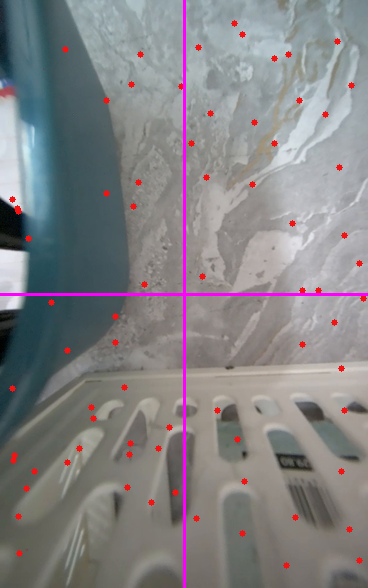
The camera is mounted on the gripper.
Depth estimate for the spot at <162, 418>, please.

The camera is 63 millimetres from the spot at <162, 418>.

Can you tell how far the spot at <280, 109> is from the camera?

It's roughly 95 millimetres from the lens.

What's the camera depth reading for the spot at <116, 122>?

About 101 millimetres from the camera.

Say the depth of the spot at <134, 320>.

I'd estimate 98 millimetres.

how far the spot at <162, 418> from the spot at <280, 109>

~135 millimetres

